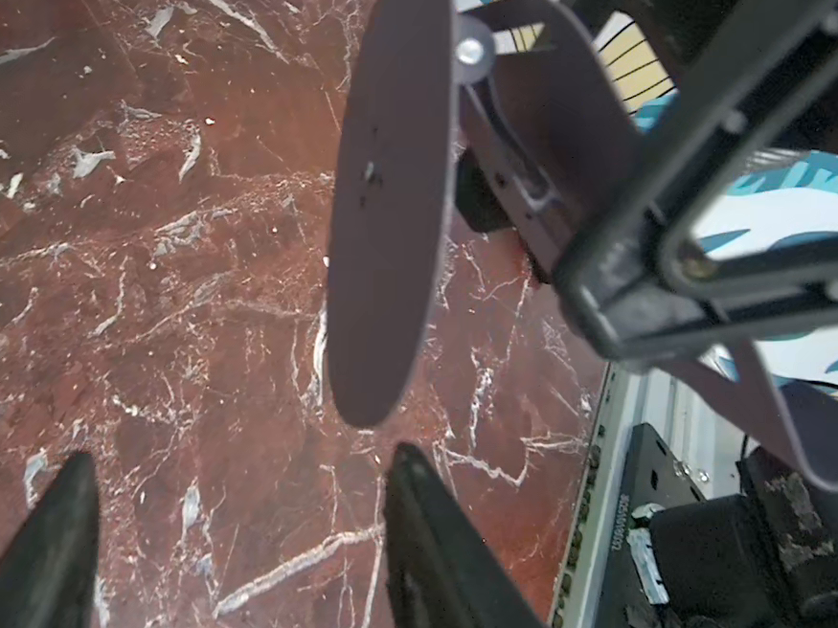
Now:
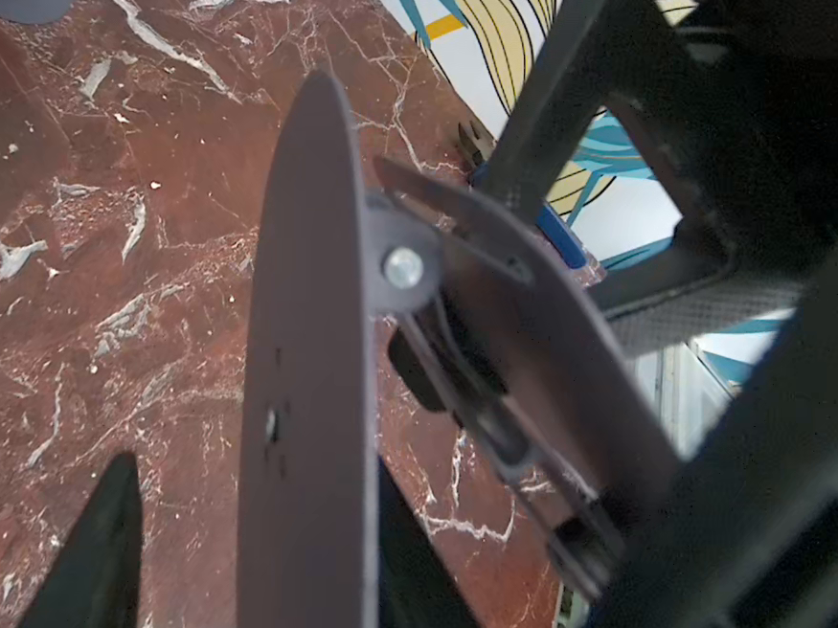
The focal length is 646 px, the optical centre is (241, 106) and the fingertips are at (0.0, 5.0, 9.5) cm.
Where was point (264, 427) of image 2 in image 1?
[364, 174]
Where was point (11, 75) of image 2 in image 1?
[87, 8]
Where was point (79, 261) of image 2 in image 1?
[142, 174]
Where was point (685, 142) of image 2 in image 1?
[686, 34]
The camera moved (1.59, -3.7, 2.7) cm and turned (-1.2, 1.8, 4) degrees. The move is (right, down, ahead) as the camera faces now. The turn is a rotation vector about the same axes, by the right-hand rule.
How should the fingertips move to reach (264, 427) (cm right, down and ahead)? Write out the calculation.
In image 1: (364, 174)
Lens distortion: small
Without the rotation = (364, 174) rotated by (1.2, -1.8, -4) degrees = (347, 152)
Parallax in y = 152 - 427 = -275 px
Pixels from centre = 152 - 106 = 46 px
Depth = (focal length * move down - pixels from centre * move ahead) / parallax = (646 * (-3.7) - 46 * 2.7) / (-275) = (-2390.2 - 124.2) / (-275) = -2514.4 / (-275) = 9.1 cm
Right of the camera ≈ 0.3 cm
Down from the camera ≈ 4.2 cm
From the fingertips = (right, down, depth) - fingertips = (0.3, 4.2, 9.1) - (0.0, 5.0, 9.5) = (0.3, -0.8, -0.4) cm
Between the fingers? yes
